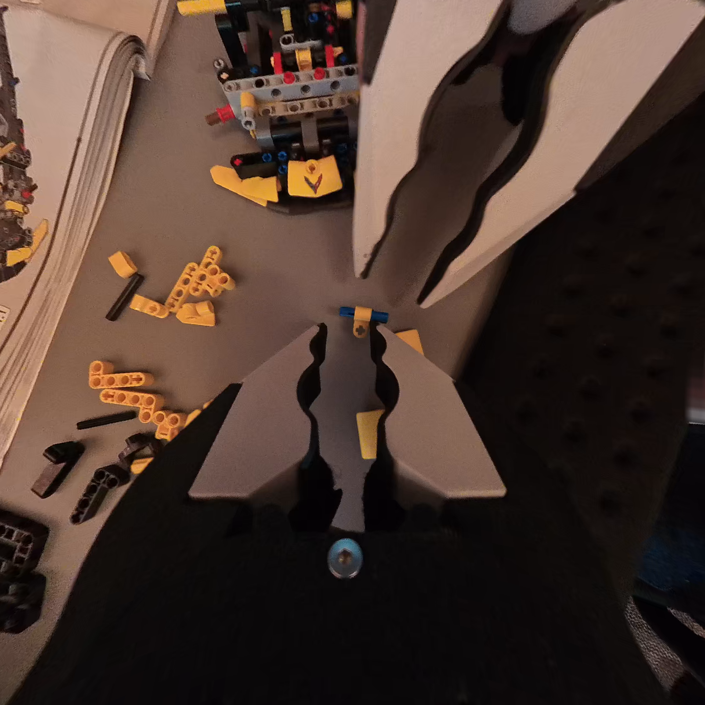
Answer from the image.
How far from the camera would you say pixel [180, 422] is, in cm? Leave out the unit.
16.0
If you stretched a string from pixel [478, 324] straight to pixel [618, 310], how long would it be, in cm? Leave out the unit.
6.2
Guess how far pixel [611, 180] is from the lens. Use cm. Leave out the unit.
14.9
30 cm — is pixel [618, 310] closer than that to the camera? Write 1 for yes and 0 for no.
1
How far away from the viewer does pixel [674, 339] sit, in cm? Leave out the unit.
13.9
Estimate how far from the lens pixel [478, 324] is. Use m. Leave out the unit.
0.165
